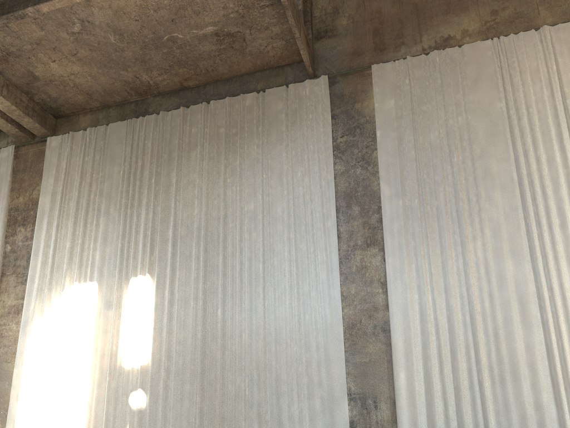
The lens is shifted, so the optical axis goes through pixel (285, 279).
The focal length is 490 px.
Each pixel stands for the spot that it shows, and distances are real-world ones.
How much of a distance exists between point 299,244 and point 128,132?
5628 mm

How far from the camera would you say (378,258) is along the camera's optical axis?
31.8 feet

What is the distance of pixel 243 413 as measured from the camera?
31.1 ft

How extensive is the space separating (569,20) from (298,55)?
564 cm

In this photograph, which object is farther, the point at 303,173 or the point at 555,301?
the point at 303,173

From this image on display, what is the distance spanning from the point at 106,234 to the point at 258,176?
12.9ft

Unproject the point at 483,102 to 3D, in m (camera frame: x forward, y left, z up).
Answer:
(9.78, -3.98, 3.55)

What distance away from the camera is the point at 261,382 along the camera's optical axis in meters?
9.48

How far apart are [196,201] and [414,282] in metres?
5.20

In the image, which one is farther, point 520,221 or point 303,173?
point 303,173

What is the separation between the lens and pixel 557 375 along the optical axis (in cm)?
803

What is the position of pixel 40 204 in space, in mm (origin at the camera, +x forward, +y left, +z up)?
(12535, 6269, 1930)

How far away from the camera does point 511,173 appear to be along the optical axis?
922 centimetres

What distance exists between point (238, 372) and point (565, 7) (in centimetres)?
996

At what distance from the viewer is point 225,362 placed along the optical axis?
32.5 ft

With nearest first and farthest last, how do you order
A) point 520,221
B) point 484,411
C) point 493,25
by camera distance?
point 484,411, point 520,221, point 493,25

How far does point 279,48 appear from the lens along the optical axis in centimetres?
1116

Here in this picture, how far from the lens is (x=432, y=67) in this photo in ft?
33.9

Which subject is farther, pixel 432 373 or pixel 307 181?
pixel 307 181

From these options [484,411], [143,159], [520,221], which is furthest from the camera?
[143,159]

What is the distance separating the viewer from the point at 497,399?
8261 millimetres

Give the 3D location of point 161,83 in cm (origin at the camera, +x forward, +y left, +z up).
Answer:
(1218, 307, 490)

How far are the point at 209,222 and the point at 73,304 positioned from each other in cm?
370
